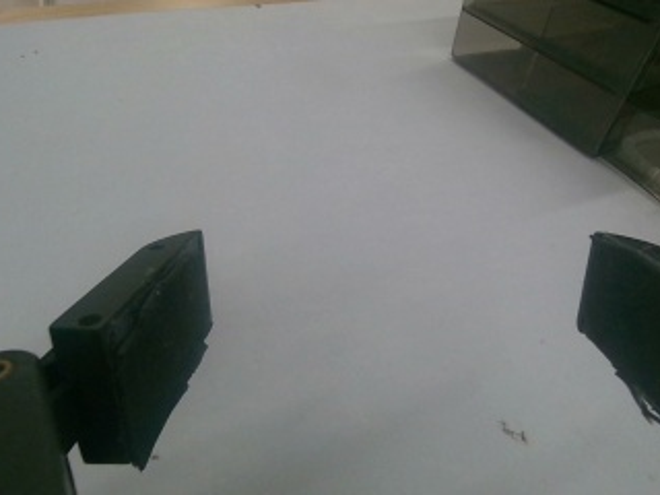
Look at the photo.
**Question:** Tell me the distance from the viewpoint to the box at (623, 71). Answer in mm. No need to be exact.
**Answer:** 205 millimeters

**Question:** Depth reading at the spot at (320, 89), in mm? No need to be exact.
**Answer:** 271 millimeters

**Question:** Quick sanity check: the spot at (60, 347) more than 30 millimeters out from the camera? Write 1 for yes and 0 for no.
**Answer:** 1

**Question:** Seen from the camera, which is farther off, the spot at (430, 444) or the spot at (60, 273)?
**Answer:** the spot at (60, 273)

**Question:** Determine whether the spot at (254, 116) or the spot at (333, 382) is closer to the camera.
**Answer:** the spot at (333, 382)

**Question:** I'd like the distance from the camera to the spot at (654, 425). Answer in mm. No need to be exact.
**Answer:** 130 millimeters

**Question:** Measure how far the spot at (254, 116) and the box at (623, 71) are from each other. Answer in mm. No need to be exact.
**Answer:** 185 millimeters

